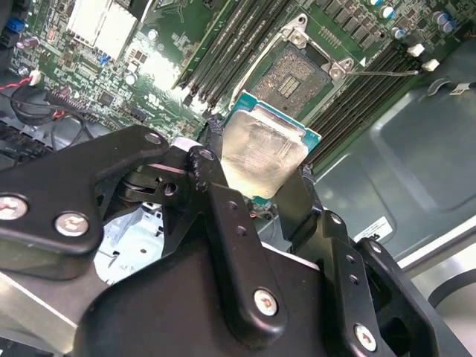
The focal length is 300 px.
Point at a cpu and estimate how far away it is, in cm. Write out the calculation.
Location: (264, 149)
Edge pixels: (223, 129), (293, 171)
Size in pixels = sqrt((293 - 223)^2 + (171 - 129)^2) = 82 px
Physical size: about 4.1 cm
Distance = focal length * physical size / size in pixels = 300 * 4.1 / 82 = 15.0 cm
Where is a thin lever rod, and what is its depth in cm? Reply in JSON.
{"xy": [387, 74], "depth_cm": 25.8}
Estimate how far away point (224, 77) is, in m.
0.265
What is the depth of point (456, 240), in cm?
16.9
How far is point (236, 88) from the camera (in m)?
0.270
